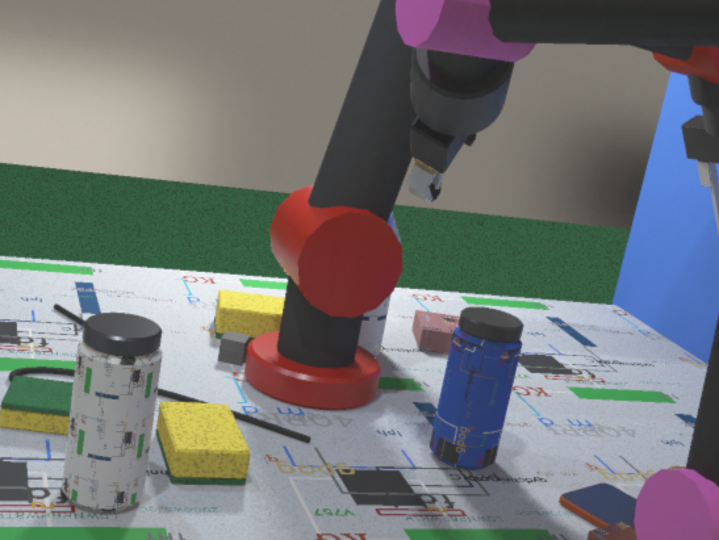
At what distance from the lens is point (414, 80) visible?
807mm

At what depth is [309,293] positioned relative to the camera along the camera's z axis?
109.5cm

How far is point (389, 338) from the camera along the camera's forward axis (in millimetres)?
1388

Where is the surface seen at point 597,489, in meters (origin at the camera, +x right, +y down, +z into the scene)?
(0.223, 0.205, 1.044)

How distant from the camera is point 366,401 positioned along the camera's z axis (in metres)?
1.155

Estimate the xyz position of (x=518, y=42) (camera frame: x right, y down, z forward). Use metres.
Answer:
(0.100, -0.143, 0.703)

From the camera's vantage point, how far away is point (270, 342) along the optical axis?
46.92 inches

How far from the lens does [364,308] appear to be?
111.8cm

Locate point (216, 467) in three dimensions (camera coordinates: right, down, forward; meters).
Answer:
(-0.120, 0.165, 0.926)

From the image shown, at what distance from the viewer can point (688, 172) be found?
5.246ft

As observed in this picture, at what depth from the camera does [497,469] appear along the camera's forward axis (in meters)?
1.066

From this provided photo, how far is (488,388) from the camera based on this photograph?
40.36 inches

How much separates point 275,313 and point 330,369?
0.521ft
